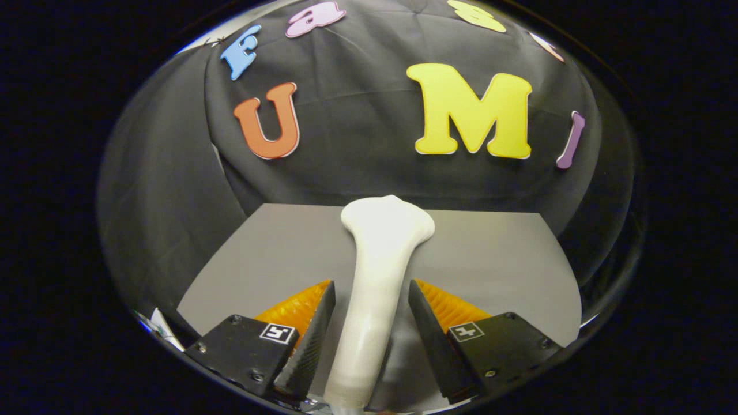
Let me know the depth of the surface at (230, 278). I need it in cm.
Answer:
I'd estimate 17.9 centimetres.
the surface at (421, 151) vs the surface at (459, 286), which is further away
Answer:
That would be the surface at (421, 151).
From this vantage point, how far off is the surface at (500, 240)? I need it in cm.
Answer:
The surface at (500, 240) sits about 20.3 centimetres away.
What's the difference between how far the surface at (376, 134) is and how far the surface at (488, 277) is from the camera? I need it in cm.
Answer:
Something like 30.9 centimetres.
